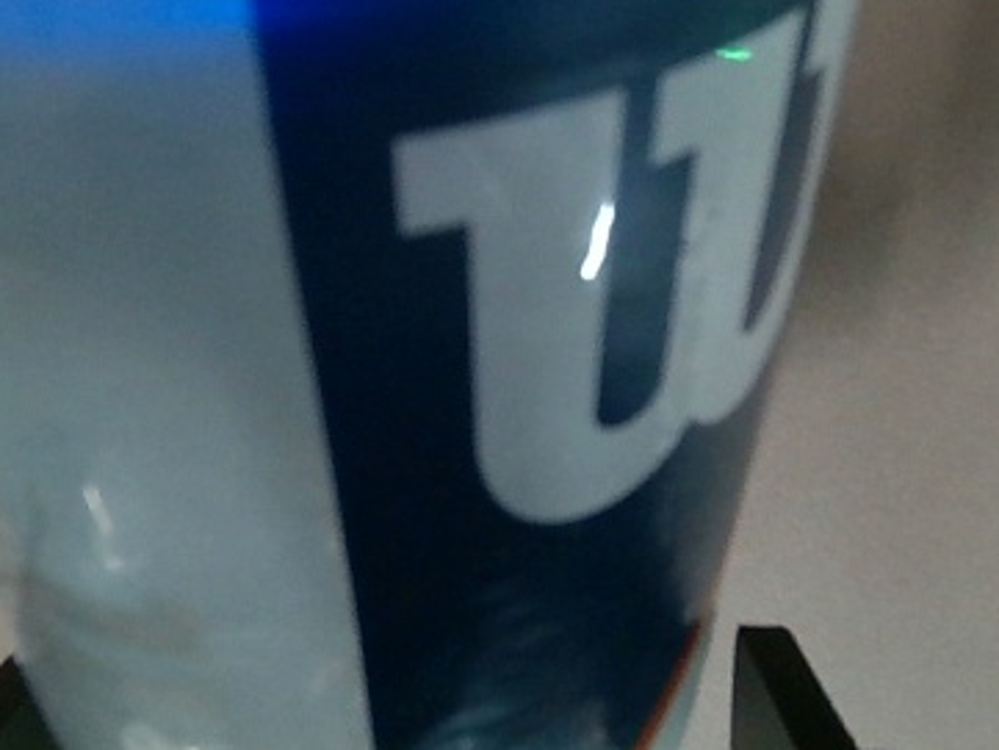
[request] What horizontal-and-vertical displacement aligns the gripper with the tube at (x=422, y=156)? Use centimetres.
[reply] 0.4 centimetres to the right, 7.9 centimetres up
[request] depth of the tube at (x=422, y=156)
Use centimetres.
[reply] 10.5 centimetres
